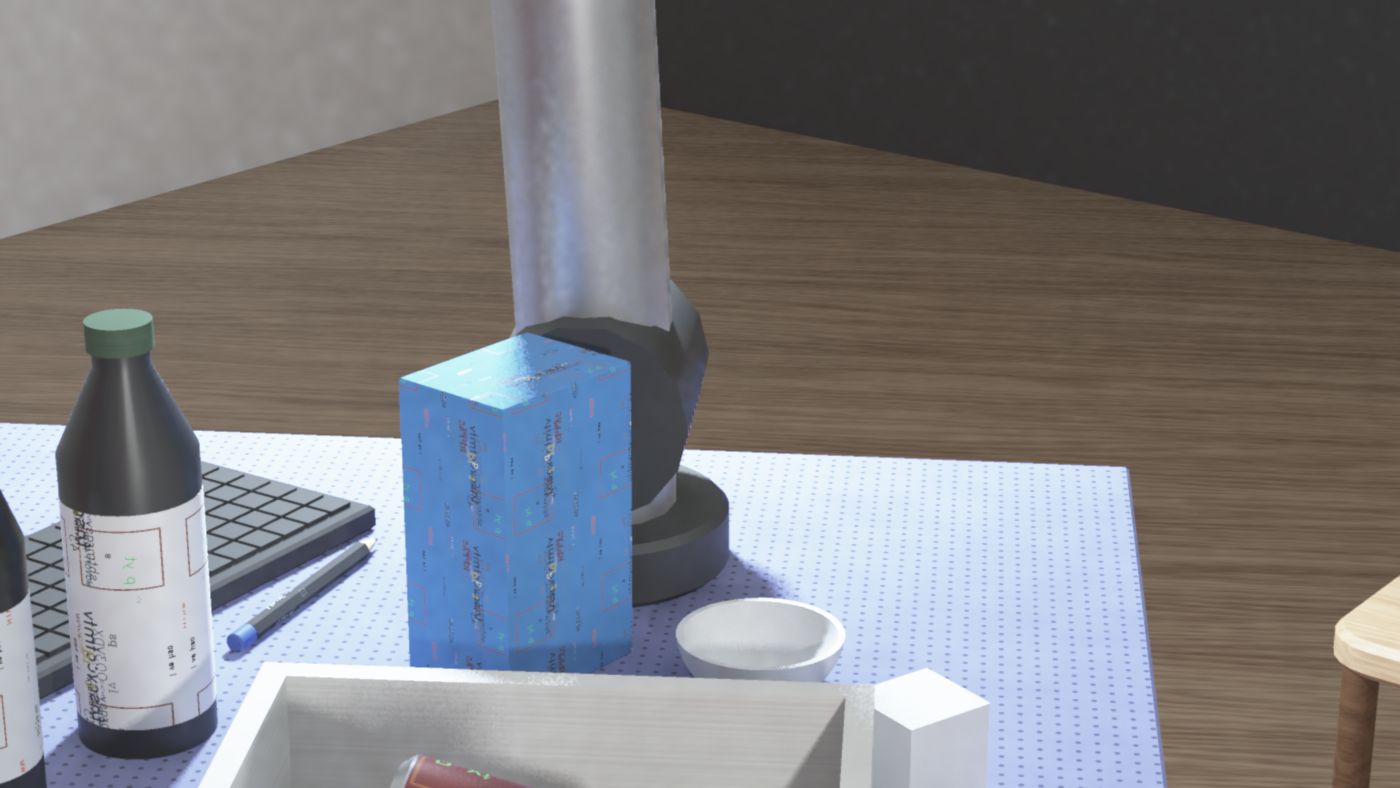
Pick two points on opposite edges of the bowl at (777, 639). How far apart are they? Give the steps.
True size ≈ 8.0 cm
Endpoints: (676, 636), (843, 642)
Size in pixels = √((843 − 676)² + (642 − 636)²) = 167 px
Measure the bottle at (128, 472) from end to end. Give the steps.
True size ≈ 20.6 cm
Endpoints: (116, 309), (151, 758)
Size in pixels = √((151 − 116)² + (758 − 309)²) = 450 px
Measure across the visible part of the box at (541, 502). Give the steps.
True size ≈ 10.9 cm
Endpoints: (404, 504), (630, 502)
Size in pixels = √((630 − 404)² + (504 − 502)²) = 226 px
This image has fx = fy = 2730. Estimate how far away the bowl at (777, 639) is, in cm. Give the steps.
Depth = focal length × true size ÷ size in pixels = 2730 × 8.0 ÷ 167 = 130.8 cm
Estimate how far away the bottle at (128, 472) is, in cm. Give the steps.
Depth = focal length × true size ÷ size in pixels = 2730 × 20.6 ÷ 450 = 125.0 cm
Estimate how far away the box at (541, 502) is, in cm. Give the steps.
Depth = focal length × true size ÷ size in pixels = 2730 × 10.9 ÷ 226 = 131.7 cm
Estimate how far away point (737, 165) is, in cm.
503.4
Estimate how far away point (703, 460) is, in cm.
159.0
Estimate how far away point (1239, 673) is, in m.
3.035
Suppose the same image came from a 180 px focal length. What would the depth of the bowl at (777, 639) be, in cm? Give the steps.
Depth = focal length × true size ÷ size in pixels = 180 × 8.0 ÷ 167 = 8.6 cm
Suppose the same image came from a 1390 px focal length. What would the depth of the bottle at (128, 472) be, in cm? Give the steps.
Depth = focal length × true size ÷ size in pixels = 1390 × 20.6 ÷ 450 = 63.6 cm
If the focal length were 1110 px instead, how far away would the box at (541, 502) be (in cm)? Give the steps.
Depth = focal length × true size ÷ size in pixels = 1110 × 10.9 ÷ 226 = 53.5 cm
